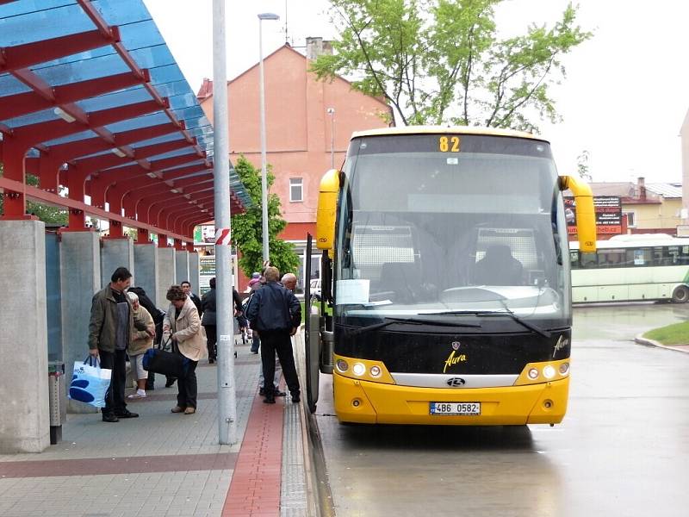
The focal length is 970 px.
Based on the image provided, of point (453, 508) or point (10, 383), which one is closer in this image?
point (453, 508)

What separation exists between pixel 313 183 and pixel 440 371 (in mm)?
48993

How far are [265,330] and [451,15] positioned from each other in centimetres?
2183

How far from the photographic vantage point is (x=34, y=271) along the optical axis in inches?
386

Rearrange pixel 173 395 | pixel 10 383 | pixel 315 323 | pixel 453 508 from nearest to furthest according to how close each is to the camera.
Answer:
pixel 453 508, pixel 10 383, pixel 315 323, pixel 173 395

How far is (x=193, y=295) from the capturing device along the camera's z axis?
19172 millimetres

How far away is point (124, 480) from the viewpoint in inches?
327

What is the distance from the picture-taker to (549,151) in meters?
11.0

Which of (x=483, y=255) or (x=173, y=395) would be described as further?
(x=173, y=395)

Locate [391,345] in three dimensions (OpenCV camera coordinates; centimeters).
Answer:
(48, 90, 1003)

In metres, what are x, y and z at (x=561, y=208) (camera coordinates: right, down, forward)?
(2.41, -0.55, 10.77)

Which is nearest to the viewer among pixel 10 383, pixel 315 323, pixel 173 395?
pixel 10 383

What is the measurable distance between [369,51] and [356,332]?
24.5 meters

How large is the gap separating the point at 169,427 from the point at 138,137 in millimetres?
3763

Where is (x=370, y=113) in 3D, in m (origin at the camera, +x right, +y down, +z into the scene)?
(1.50, -8.26, 55.41)

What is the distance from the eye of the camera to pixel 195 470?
869 cm

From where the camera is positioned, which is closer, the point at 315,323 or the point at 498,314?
the point at 498,314

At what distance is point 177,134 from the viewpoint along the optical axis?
13289 millimetres

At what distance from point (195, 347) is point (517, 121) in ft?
78.0

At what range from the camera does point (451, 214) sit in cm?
1062

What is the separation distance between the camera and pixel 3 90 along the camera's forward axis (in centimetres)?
958

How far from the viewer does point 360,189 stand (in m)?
10.7

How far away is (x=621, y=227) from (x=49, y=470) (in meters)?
68.2
